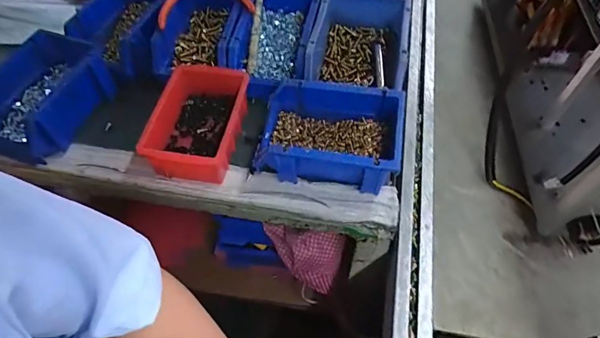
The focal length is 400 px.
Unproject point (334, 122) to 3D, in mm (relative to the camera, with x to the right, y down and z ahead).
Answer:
(42, -58, 496)

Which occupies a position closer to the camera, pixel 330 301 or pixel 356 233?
pixel 356 233

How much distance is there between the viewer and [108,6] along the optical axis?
63.3cm

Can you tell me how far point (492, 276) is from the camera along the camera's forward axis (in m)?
0.44

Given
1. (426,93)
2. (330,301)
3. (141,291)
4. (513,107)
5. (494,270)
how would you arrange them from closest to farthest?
(141,291), (494,270), (513,107), (426,93), (330,301)

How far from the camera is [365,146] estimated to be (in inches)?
18.45

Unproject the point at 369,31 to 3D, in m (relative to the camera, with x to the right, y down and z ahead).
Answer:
(0.101, -0.199, 0.580)

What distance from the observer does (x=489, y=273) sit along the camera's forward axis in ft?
1.46

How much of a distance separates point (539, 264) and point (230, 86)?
1.378 ft

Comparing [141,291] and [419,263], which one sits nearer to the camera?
[141,291]

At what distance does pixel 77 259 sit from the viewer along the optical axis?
25.4 cm

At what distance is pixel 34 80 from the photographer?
1.805ft

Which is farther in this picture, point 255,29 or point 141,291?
point 255,29

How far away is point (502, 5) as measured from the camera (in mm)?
685

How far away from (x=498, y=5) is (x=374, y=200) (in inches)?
18.20

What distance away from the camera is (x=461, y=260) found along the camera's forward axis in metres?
0.45

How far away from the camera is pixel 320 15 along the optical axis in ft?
1.74

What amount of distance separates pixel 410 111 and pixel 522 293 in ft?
0.87

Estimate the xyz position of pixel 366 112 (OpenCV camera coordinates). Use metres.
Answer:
(0.079, -0.067, 0.478)

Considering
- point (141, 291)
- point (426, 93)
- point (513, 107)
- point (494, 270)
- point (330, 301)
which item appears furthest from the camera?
point (330, 301)

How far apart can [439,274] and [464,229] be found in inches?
2.59

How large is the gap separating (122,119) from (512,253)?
1.659 ft

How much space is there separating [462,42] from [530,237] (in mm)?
340
